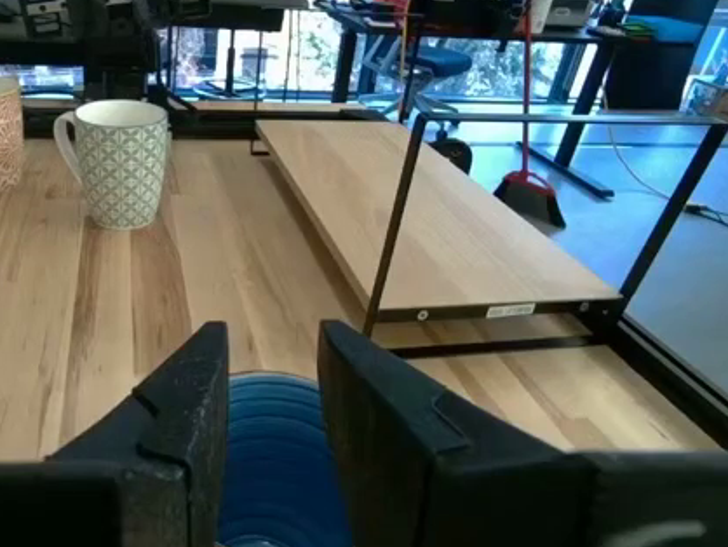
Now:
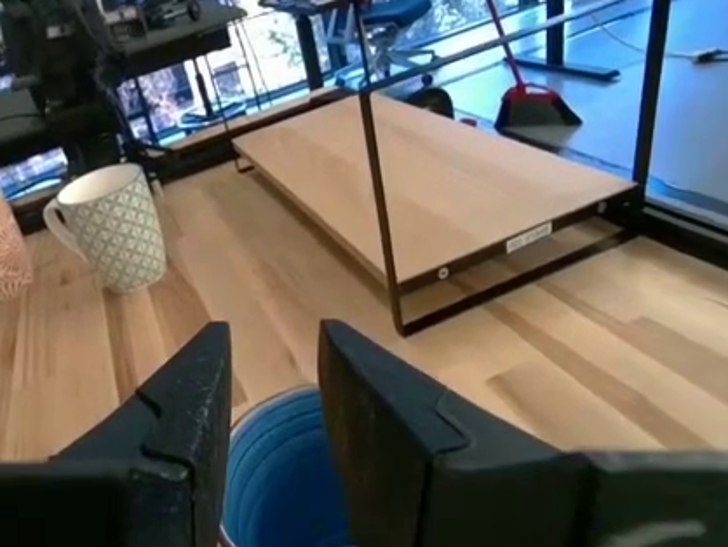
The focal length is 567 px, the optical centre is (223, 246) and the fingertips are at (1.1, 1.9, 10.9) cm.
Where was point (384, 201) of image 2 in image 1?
[397, 228]
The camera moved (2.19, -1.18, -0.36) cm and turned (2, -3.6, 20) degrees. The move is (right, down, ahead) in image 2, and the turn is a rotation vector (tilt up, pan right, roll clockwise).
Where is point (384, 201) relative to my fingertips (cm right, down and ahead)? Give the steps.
In image 1: (397, 228)
Lens distortion: small
Without the rotation = (397, 228) rotated by (-2, 3.6, -20) degrees = (422, 181)
Shift in x = 422 − 384 = 38 px
Pixels from centre = 422 − 223 = 199 px
Depth = (focal length × move right − pixels from centre × move ahead) ÷ shift = (567 × 2.19 − 199 × (-0.36)) ÷ 38 = (1241.73 − (-71.64)) ÷ 38 = 1313.37 ÷ 38 = 34.6 cm
Right of the camera = (x − centre x) × depth ÷ focal length = (384 − 223) × 34.6 ÷ 567 = 9.8 cm
Down from the camera = (y − centre y) × depth ÷ focal length = (201 − 246) × 34.6 ÷ 567 = -2.7 cm
From the fingertips = (right, down, depth) − fingertips = (9.8, -2.7, 34.6) − (1.1, 1.9, 10.9) = (8.7, -4.6, 23.7) cm
Between the fingers? no
